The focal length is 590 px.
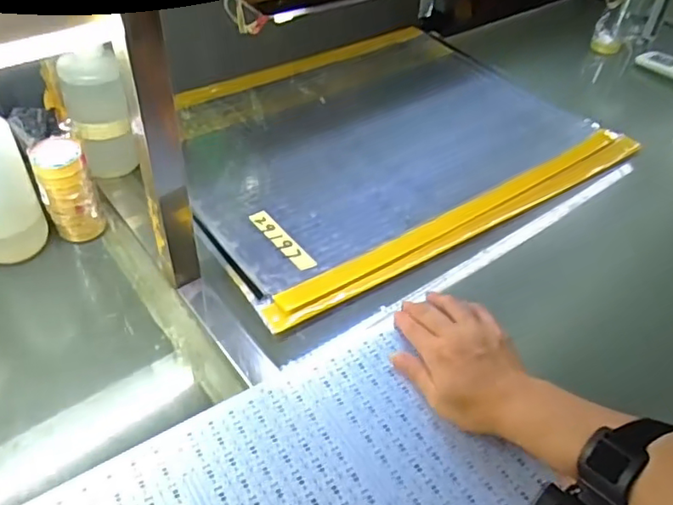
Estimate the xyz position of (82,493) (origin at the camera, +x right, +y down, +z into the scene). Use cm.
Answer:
(-19.1, 18.0, 43.9)

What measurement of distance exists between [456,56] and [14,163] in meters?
0.704

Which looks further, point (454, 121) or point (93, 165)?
point (454, 121)

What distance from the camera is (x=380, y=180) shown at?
74.4 centimetres

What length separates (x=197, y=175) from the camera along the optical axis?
0.714m

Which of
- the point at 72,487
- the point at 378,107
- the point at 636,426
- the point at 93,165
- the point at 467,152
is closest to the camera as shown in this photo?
the point at 636,426

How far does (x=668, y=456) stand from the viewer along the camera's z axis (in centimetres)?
36.4

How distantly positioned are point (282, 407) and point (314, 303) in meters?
0.118

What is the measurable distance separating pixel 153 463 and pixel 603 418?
1.099ft

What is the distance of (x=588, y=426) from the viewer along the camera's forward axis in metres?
0.405

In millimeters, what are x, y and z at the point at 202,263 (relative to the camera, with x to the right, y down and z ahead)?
(-139, 12, 610)

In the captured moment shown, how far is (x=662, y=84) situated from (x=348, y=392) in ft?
2.741

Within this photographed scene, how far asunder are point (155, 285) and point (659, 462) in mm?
453

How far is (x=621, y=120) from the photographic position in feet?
3.817

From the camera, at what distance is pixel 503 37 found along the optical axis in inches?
53.80

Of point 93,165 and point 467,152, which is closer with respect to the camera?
point 93,165

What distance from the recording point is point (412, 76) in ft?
3.094

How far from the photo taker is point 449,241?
0.656m

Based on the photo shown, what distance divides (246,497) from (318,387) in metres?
0.112

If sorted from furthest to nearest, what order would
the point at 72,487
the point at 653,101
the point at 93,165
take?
1. the point at 653,101
2. the point at 93,165
3. the point at 72,487

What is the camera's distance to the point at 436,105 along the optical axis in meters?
0.879

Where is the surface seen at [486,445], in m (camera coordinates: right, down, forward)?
(0.125, 0.161, 0.491)

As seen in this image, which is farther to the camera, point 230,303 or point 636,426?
point 230,303
